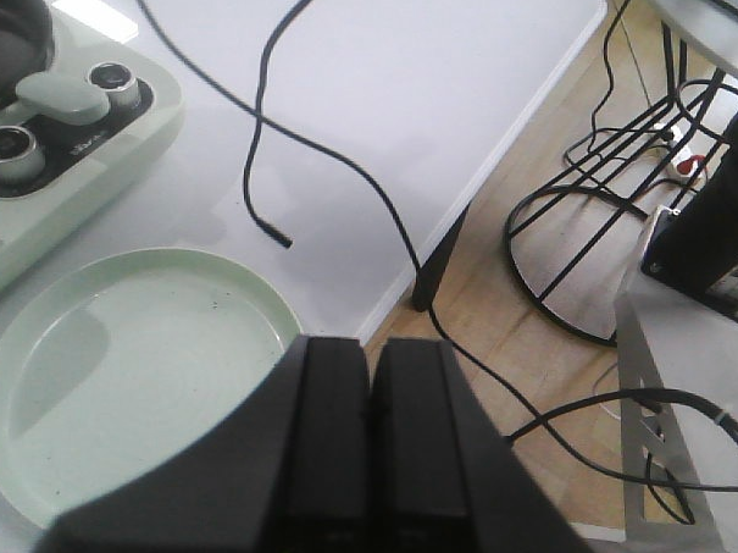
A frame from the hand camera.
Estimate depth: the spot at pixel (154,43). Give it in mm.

553

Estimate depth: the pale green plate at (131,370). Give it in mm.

379

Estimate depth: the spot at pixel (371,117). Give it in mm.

545

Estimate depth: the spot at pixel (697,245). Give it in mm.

460

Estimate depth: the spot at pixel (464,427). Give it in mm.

85

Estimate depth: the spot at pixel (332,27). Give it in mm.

608

